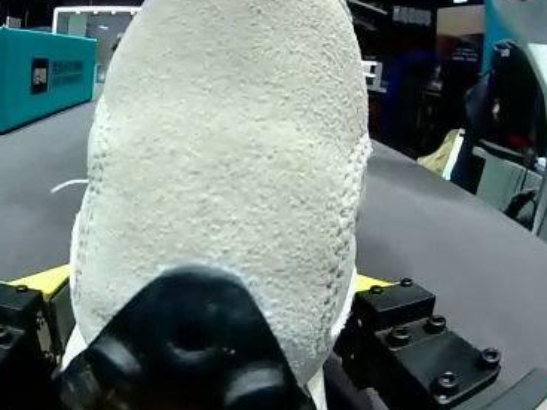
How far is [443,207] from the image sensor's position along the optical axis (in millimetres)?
316

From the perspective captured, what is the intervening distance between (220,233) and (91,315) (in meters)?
0.036

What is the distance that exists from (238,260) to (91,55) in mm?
689

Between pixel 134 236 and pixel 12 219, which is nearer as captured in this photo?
pixel 134 236

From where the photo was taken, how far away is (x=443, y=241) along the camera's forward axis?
0.239 m

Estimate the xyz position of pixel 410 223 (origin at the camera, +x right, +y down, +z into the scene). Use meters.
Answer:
(0.124, 0.020, 0.263)

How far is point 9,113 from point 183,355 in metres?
0.425

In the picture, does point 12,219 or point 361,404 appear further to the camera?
point 12,219

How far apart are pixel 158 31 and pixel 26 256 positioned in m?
0.144

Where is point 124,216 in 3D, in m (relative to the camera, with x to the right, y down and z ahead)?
(-0.030, 0.003, 0.059)

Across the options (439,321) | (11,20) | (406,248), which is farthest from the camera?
(11,20)

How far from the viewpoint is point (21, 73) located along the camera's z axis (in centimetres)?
29.7

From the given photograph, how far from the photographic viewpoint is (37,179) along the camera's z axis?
21.0 centimetres

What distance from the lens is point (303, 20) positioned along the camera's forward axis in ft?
0.210

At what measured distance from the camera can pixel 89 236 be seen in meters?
0.061

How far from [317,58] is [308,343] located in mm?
63

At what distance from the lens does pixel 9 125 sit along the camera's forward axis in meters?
0.295

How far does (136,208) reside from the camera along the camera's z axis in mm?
59

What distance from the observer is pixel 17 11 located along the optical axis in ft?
10.114

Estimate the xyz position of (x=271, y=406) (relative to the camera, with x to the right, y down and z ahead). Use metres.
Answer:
(0.002, 0.038, 0.050)

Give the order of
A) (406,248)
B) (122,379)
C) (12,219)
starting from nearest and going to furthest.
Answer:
(122,379) < (12,219) < (406,248)

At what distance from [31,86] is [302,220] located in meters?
0.473

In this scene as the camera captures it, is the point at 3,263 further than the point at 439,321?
Yes
